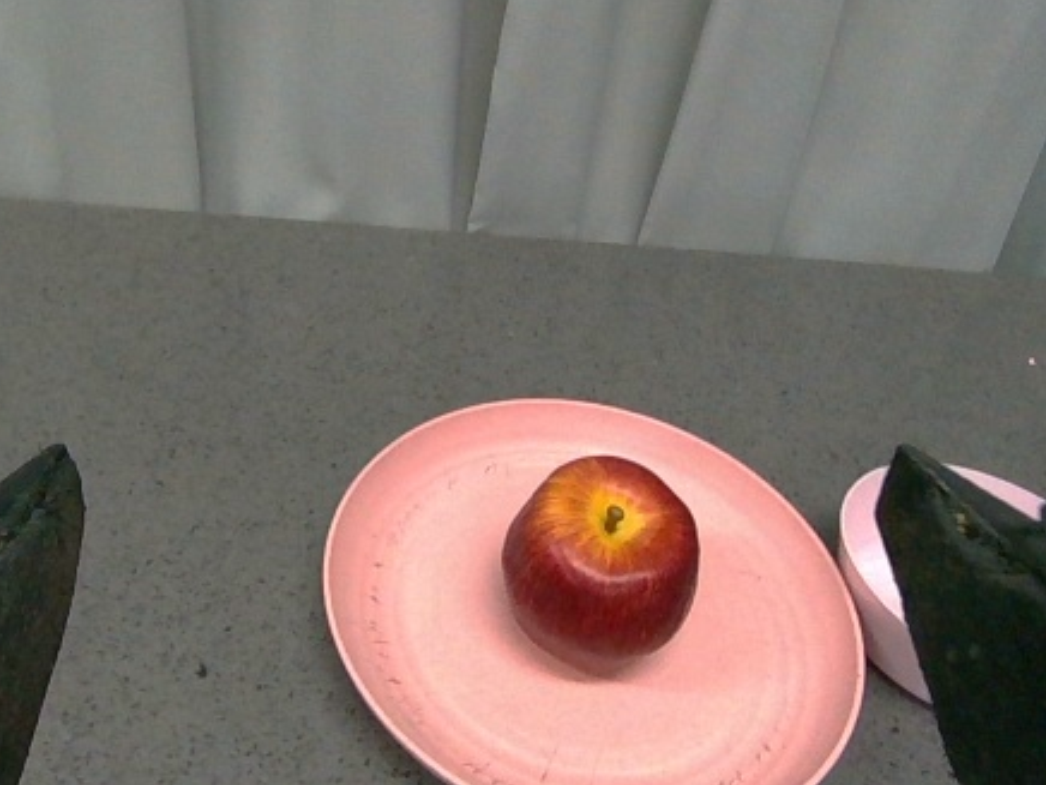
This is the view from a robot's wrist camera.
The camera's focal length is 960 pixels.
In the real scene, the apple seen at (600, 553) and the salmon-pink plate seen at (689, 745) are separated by 8.6 cm, point to point.
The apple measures 7.5 cm across.
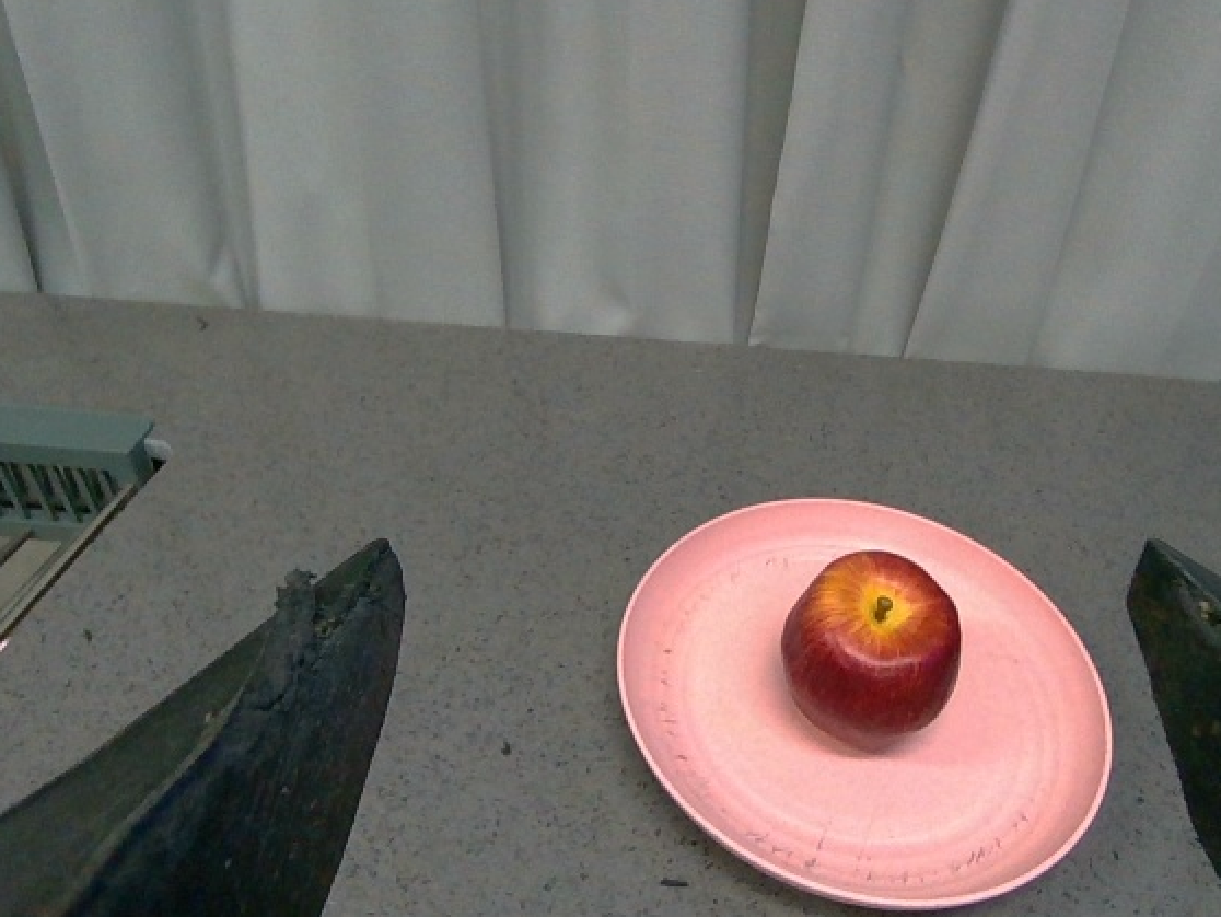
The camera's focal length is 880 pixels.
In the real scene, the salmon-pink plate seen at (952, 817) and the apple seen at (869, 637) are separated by 8.7 cm, point to point.
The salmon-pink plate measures 22.3 cm across.
